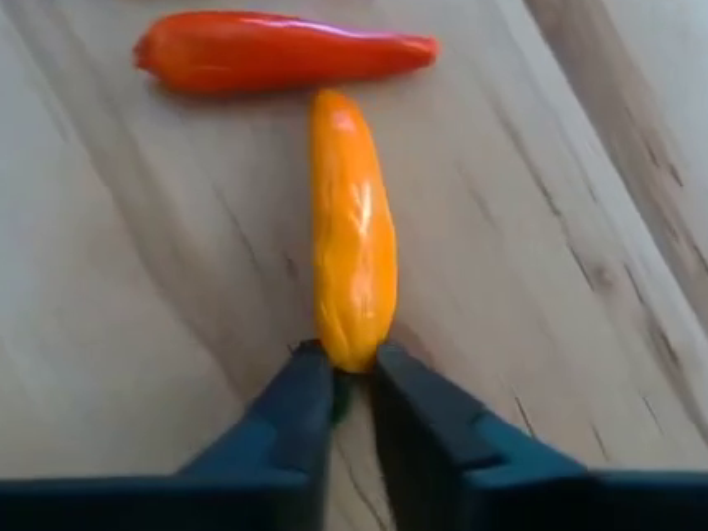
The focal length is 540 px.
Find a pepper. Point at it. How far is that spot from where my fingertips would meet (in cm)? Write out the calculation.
Where the fingertips would meet: at (359, 364), depth ≈ 10.9 cm
Pepper: at (215, 51), depth ≈ 9.9 cm
Ahead = object depth - fingertip depth = 9.9 - 10.9 = -1.0 cm
Right of the fingertips ≈ -2.8 cm
Down from the fingertips ≈ -6.0 cm
Distance = √(ahead² + right² + down²) = √((-1.0)² + (-2.8)² + (-6.0)²) = 6.7 cm
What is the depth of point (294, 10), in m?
0.108
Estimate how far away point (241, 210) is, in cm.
10.6
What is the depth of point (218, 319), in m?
0.105
